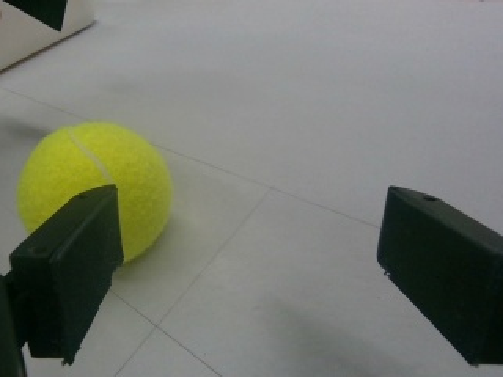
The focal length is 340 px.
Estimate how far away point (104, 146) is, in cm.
13.7
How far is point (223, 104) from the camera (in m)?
0.260
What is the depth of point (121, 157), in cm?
13.8
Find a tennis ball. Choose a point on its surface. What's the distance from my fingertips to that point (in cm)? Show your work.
Where the fingertips would meet: at (244, 208), depth ≈ 11.2 cm
Tennis ball: at (91, 154), depth ≈ 13.4 cm
Forward = object depth − fingertip depth = 13.4 − 11.2 = 2.2 cm
Right of the fingertips ≈ -5.8 cm
Down from the fingertips ≈ -2.0 cm
Distance = √(forward² + right² + down²) = √(2.2² + (-5.8)² + (-2.0)²) = 6.5 cm
